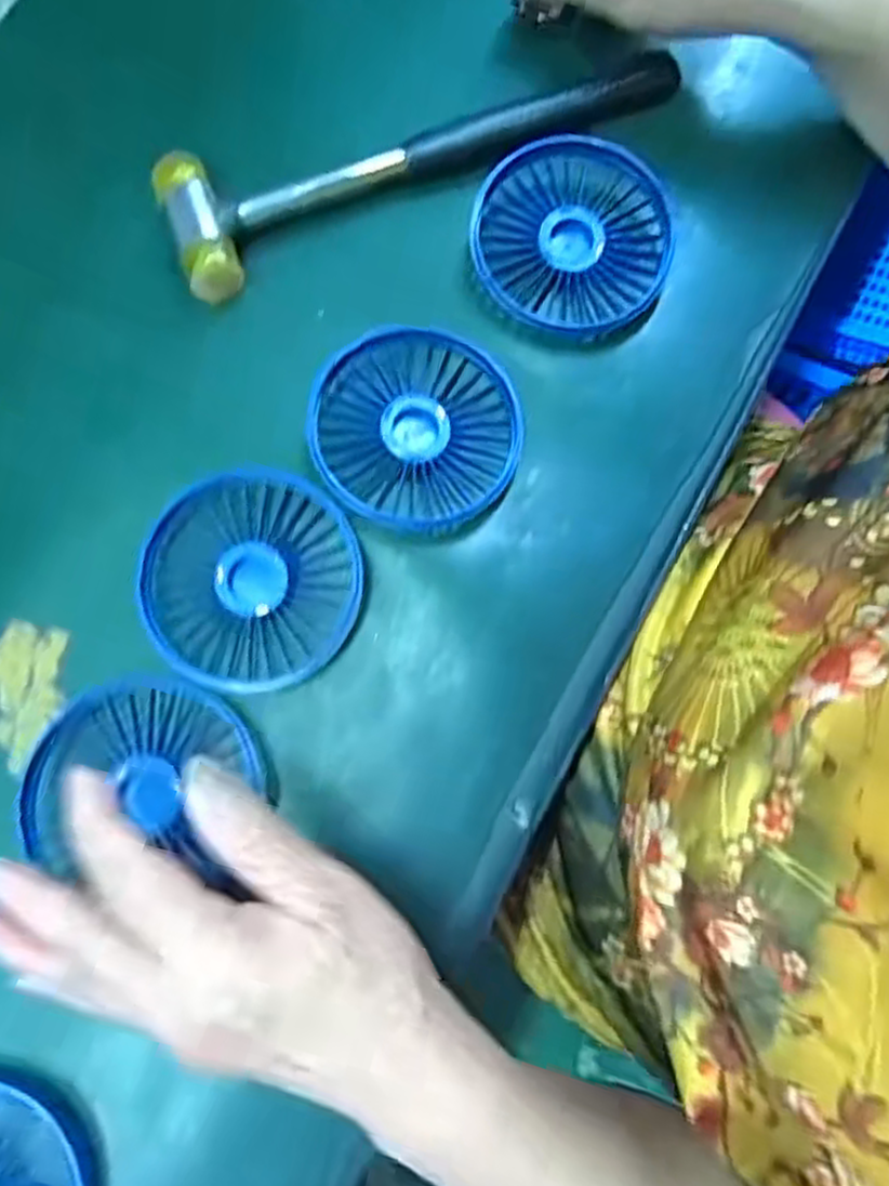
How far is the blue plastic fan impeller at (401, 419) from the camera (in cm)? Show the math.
Edge pixels: (306, 432), (524, 432)
Actual size ≈ 9.2 cm
Apparent size = 524 − 306 = 218 px
Focal length ≈ 800 px
Distance from the camera = focal length × actual size ÷ apparent size = 800 × 9.2 ÷ 218 = 33.8 cm
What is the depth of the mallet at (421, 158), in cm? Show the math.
Edge pixels: (181, 273), (667, 53)
Actual size ≈ 24.3 cm
Apparent size = √((667 − 181)² + (273 − 53)²) = 533 px
Distance from the camera = focal length × actual size ÷ apparent size = 800 × 24.3 ÷ 533 = 36.5 cm
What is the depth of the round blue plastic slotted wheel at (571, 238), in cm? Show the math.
Edge pixels: (571, 134), (571, 342)
Actual size ≈ 9.2 cm
Apparent size = 342 − 134 = 208 px
Distance from the camera = focal length × actual size ÷ apparent size = 800 × 9.2 ÷ 208 = 35.4 cm
